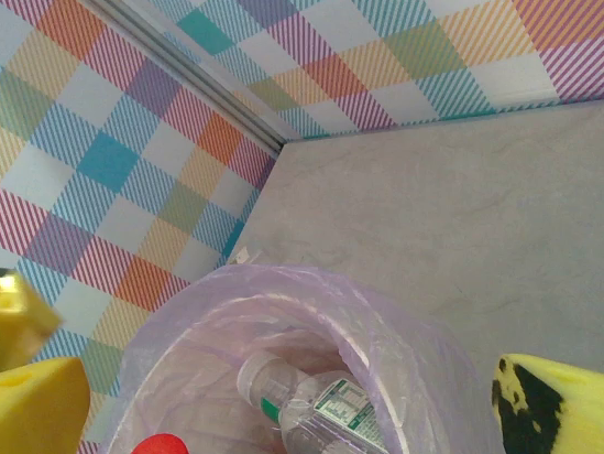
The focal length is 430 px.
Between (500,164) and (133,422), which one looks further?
(500,164)

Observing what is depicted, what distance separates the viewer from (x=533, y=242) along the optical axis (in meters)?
0.49

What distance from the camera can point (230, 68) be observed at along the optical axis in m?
0.83

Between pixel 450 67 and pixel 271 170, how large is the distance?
532 millimetres

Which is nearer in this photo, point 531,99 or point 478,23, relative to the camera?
point 478,23

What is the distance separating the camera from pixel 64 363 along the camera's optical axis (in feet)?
0.28

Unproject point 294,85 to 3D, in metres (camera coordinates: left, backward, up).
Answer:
(0.015, -0.793, 0.262)

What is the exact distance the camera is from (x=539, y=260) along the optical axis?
480mm

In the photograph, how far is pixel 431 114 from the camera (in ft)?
2.31

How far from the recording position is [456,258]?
0.55 meters

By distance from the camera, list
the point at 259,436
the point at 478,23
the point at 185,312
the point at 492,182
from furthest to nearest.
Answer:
1. the point at 492,182
2. the point at 478,23
3. the point at 259,436
4. the point at 185,312

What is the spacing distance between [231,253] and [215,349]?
0.58m

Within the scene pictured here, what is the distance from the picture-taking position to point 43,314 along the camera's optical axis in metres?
0.18

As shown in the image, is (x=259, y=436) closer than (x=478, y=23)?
Yes

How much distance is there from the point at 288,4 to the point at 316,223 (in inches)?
13.87

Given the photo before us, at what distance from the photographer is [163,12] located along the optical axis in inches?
29.25

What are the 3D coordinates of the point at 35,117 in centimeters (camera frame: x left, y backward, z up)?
(45.7, -71.1, 18.8)

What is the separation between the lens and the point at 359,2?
1.826ft

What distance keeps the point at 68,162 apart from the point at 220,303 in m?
0.60

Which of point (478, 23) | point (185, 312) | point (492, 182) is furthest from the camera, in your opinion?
point (492, 182)

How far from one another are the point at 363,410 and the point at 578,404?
0.21 meters

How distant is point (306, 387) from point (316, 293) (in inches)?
3.87

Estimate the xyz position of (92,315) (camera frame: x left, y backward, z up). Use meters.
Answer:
(0.393, -0.795, -0.166)
